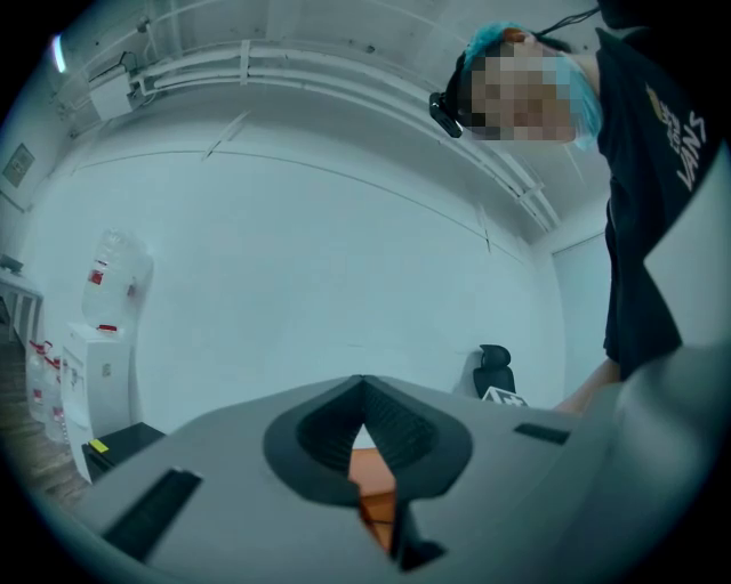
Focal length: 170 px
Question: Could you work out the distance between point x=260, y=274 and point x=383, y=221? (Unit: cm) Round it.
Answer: 79 cm

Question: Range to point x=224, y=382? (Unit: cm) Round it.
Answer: 58 cm

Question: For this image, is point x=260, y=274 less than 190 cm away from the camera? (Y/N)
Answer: Y

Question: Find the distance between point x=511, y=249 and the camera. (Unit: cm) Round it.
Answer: 170 cm

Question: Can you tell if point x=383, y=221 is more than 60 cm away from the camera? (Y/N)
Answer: Y

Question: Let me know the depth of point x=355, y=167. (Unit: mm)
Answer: 1129 mm

